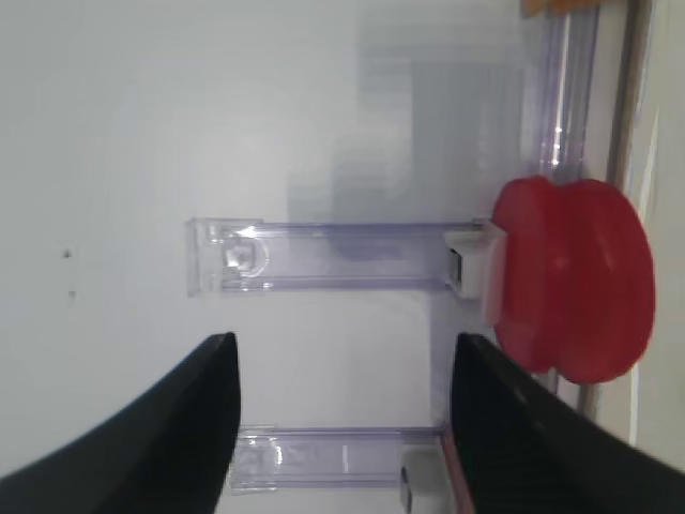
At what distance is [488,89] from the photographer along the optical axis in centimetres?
24.5

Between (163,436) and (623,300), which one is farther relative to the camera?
(623,300)

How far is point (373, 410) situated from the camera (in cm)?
28.1

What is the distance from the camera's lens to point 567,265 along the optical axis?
0.599ft

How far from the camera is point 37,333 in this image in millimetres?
272

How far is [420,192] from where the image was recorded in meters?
0.256

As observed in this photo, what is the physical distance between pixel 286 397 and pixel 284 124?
0.142 metres

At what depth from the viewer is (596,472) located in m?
0.066

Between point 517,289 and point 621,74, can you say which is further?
point 621,74

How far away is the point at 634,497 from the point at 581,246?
0.141 m

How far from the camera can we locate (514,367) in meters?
0.099

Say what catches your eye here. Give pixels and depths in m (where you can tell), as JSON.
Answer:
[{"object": "worktop", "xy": [161, 129], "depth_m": 0.250}, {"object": "clear rack", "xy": [320, 257]}, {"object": "tomato slices", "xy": [573, 281], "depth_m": 0.187}]

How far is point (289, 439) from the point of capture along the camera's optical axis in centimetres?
28.5

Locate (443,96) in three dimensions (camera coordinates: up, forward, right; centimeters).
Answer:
(6.4, 24.6, 4.7)

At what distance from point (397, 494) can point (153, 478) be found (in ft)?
0.833

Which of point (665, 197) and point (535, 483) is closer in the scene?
point (535, 483)

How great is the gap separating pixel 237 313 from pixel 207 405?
17.8 centimetres

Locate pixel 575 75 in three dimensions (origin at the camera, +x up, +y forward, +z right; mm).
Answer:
(72, 243, 106)
